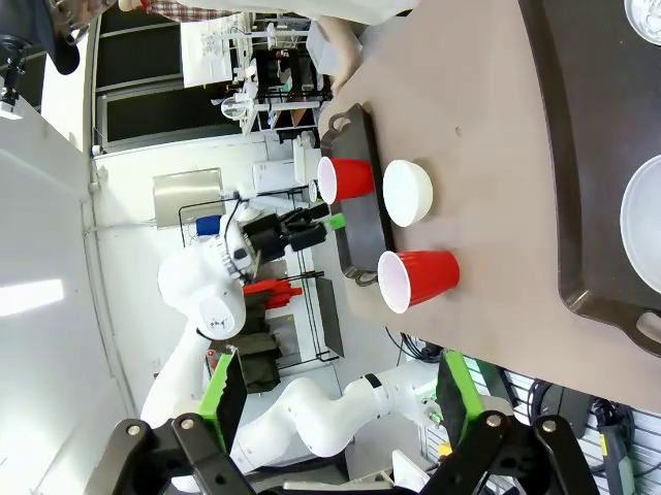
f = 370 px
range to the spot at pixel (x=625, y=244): 25 cm.
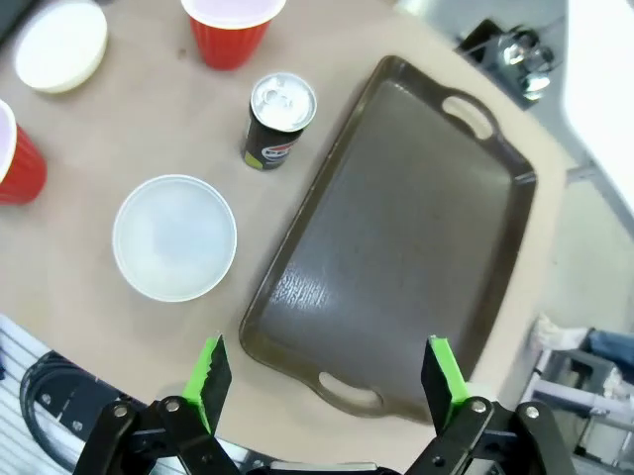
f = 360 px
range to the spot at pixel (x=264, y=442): 36 cm.
